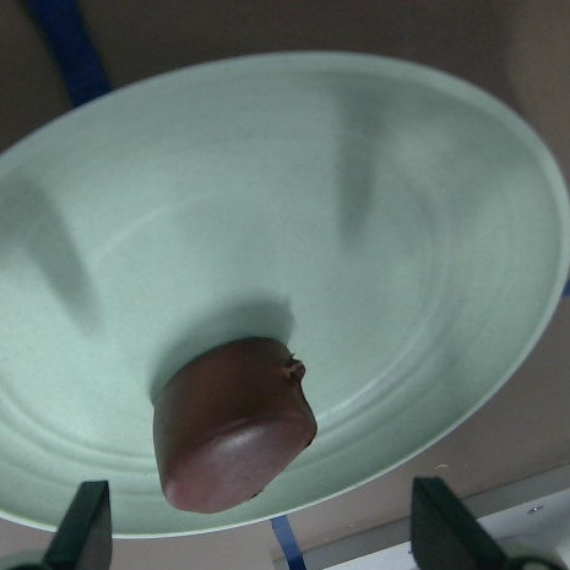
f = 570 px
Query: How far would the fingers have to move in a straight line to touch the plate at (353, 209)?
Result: approx. 87 millimeters
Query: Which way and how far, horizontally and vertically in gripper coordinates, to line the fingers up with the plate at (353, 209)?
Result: 27 millimeters to the right and 82 millimeters up
